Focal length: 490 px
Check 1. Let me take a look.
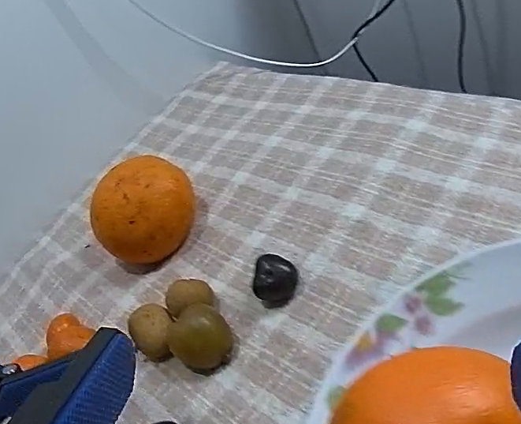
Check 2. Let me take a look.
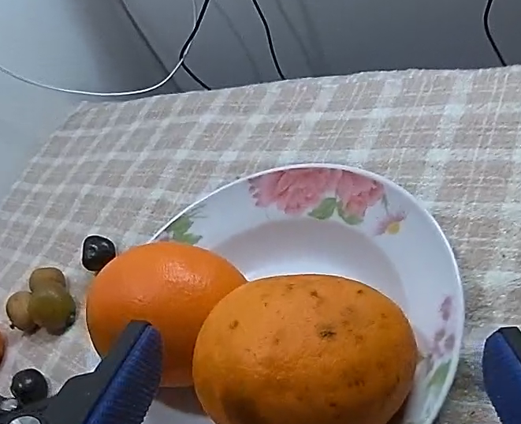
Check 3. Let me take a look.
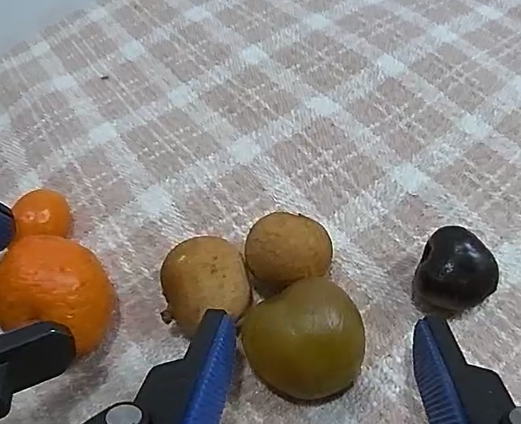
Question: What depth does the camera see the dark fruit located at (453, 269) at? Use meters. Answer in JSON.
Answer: {"answer_m": 0.130}

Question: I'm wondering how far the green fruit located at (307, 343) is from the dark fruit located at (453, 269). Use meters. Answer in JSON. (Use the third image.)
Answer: {"answer_m": 0.048}

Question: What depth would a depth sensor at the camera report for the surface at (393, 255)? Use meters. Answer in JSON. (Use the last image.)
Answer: {"answer_m": 0.154}

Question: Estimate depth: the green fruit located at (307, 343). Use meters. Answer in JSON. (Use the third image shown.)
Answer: {"answer_m": 0.119}

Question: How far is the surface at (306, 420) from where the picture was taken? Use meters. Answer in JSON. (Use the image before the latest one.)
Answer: {"answer_m": 0.128}

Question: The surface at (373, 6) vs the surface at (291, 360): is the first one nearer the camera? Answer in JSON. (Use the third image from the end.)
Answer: {"answer": false}

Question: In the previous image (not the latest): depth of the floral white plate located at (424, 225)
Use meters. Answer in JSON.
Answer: {"answer_m": 0.190}

